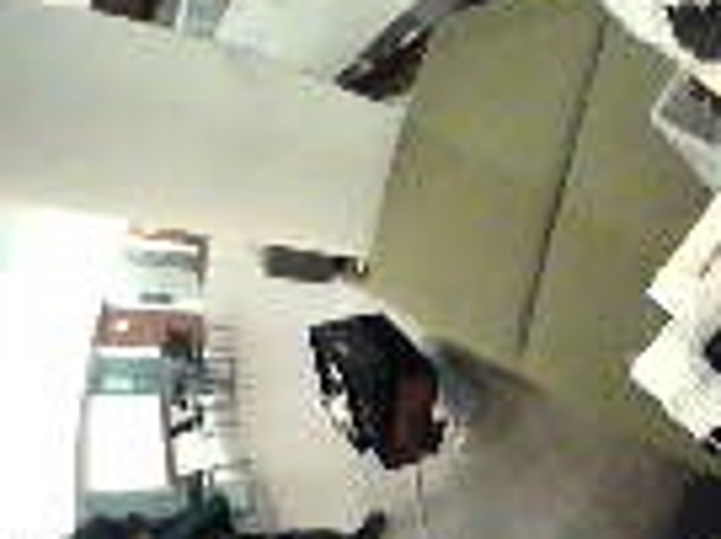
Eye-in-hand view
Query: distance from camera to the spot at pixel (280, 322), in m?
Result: Estimated at 3.408m.
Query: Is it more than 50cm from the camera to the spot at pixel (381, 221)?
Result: yes
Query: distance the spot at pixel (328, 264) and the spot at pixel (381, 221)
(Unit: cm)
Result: Just about 135.0cm.
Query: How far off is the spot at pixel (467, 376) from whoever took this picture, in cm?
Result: Maybe 134.1cm.
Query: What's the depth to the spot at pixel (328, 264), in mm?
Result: 2375mm or so.
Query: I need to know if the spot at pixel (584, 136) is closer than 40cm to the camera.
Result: no
